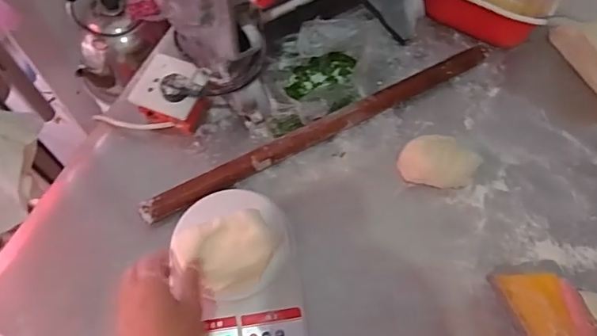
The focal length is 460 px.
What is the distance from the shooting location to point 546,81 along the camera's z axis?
72.4cm

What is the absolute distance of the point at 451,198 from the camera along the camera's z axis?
24.44 inches

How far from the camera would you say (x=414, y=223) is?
59.9 centimetres

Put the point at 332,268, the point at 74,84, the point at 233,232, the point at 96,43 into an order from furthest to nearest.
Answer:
the point at 74,84
the point at 96,43
the point at 332,268
the point at 233,232

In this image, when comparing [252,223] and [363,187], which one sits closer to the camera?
[252,223]

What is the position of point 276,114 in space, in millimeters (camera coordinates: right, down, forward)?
(-30, -73, 630)

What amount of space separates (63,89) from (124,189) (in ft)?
2.338

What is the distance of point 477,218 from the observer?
610 mm

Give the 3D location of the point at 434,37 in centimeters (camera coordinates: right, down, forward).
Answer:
(22.6, -21.6, 76.1)

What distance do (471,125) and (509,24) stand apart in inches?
6.79

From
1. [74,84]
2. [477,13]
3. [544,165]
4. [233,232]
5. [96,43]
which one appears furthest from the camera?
[74,84]

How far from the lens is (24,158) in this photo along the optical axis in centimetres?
67.1

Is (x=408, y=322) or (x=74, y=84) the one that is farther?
(x=74, y=84)

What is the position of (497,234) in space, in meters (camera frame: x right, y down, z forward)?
(0.261, 0.088, 0.601)

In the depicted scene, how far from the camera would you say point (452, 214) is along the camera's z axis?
0.610m

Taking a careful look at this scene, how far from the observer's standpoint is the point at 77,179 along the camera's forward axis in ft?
2.078

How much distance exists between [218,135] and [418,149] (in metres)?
0.283

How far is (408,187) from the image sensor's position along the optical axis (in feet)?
2.037

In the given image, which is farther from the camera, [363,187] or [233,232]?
[363,187]

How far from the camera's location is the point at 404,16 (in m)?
0.696

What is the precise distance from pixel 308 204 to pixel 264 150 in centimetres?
9.4

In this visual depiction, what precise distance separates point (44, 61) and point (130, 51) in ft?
0.751

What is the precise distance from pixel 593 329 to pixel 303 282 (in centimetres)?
29.8
